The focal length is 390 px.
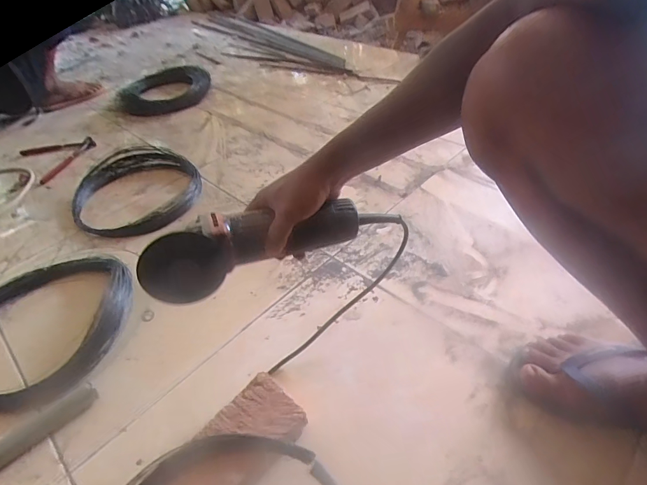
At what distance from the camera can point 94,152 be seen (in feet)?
3.213

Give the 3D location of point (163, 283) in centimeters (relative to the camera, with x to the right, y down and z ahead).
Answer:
(-17.1, 4.4, 41.7)

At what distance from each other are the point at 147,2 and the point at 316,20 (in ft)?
2.508

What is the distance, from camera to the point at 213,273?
17.06 inches

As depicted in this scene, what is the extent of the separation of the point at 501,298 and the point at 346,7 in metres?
1.054

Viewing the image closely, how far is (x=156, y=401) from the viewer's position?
21.05 inches

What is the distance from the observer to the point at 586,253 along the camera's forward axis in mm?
418

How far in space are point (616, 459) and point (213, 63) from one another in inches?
49.34

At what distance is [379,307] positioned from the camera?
0.618 m

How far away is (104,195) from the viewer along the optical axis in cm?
84.9

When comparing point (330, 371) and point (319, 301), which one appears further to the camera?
point (319, 301)

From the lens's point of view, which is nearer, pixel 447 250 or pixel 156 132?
pixel 447 250

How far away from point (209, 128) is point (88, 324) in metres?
0.570

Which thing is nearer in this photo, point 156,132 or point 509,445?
point 509,445

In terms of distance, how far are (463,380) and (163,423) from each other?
1.329 feet

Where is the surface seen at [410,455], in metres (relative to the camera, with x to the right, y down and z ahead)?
(0.104, 0.255, 0.466)

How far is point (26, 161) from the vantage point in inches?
37.85

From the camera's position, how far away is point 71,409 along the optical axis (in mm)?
525

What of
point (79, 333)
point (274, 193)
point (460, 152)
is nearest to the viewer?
point (274, 193)

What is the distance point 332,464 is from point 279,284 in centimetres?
29.3

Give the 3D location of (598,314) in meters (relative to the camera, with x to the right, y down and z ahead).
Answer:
(0.402, 0.105, 0.568)

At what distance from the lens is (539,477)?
1.441 feet

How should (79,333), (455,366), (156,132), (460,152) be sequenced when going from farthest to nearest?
(156,132)
(460,152)
(79,333)
(455,366)
